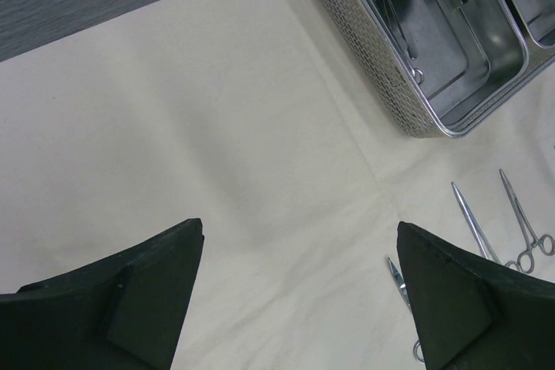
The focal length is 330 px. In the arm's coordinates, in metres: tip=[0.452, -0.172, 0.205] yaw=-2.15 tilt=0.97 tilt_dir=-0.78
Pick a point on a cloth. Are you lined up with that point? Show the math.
Cloth: at (210, 116)
Spot straight below the gripper: (247, 218)
Error right in the picture ≈ -0.038 m
Error up in the picture ≈ 0.096 m
Picture right, in the arm's axes = (cos(yaw), sin(yaw)) = (cos(-2.15), sin(-2.15)) = (-0.547, -0.837)
Picture up, in the arm's axes = (-sin(yaw), cos(yaw)) = (0.837, -0.547)
Move = error right × picture right + error up × picture up = -0.038 × (-0.547, -0.837) + 0.096 × (0.837, -0.547) = (0.101, -0.021) m
Target = tip + move = (0.452, -0.172) + (0.101, -0.021) = (0.553, -0.193) m
Length of the move = √(0.101² + (-0.021)²) = 0.103 m
Lined up (within 0.02 m)? 0.103 ≥ 0.02, so no
